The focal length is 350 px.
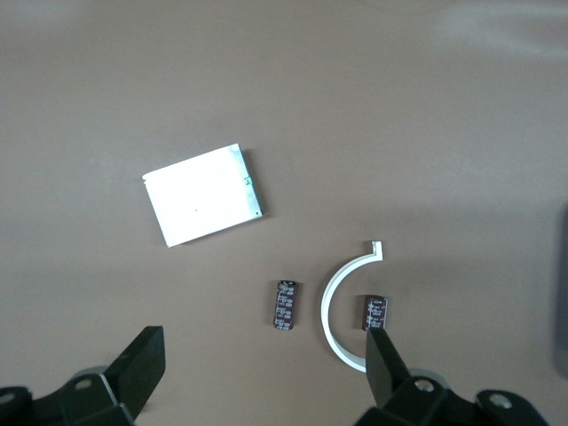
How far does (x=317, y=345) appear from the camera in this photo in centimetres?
49.0

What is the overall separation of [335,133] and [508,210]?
0.27 metres

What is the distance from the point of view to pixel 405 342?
1.603 feet

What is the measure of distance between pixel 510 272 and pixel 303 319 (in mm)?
299

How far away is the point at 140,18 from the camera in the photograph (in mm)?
466

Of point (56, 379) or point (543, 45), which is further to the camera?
point (56, 379)

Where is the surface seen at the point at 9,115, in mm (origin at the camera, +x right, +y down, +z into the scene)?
(-386, -141, 475)

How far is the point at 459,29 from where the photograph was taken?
1.525 ft

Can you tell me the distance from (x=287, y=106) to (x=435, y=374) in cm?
43.5

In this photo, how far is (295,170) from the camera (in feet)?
1.56

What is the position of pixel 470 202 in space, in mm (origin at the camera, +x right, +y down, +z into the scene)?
(257, -20, 477)

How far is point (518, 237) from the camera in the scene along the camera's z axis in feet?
1.57

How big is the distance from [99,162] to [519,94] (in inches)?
23.18

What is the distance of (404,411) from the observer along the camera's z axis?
0.302 ft

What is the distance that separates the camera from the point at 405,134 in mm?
473
